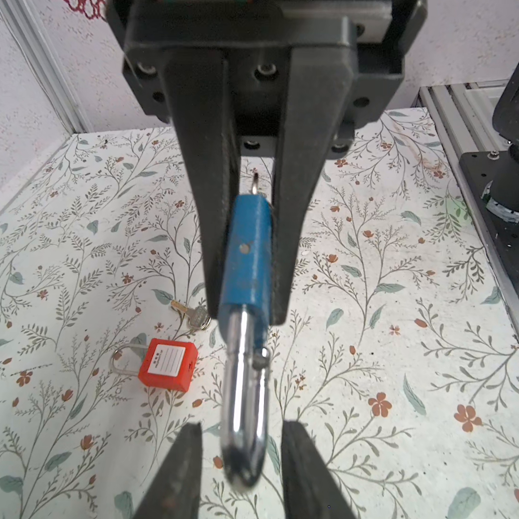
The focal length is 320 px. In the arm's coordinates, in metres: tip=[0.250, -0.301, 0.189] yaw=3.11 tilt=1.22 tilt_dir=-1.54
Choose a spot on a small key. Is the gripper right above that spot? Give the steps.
Small key: at (191, 314)
Spot straight below the gripper: (238, 441)
Gap right in the image ≈ -0.084 m
Gap up in the image ≈ 0.168 m
Image right, in the arm's axes = (cos(yaw), sin(yaw)) = (cos(3.11), sin(3.11)) = (-1.000, 0.032)
Image up, in the arm's axes = (-sin(yaw), cos(yaw)) = (-0.032, -1.000)
Move = gap right * image right + gap up * image up = -0.084 * (-1.000, 0.032) + 0.168 * (-0.032, -1.000) = (0.079, -0.171) m
New position = tip + move = (0.250, -0.301) + (0.079, -0.171) = (0.329, -0.472) m
Distance to move = sqrt(0.079^2 + (-0.171)^2) = 0.188 m
Lined up (within 0.02 m)? 0.188 >= 0.02, so no
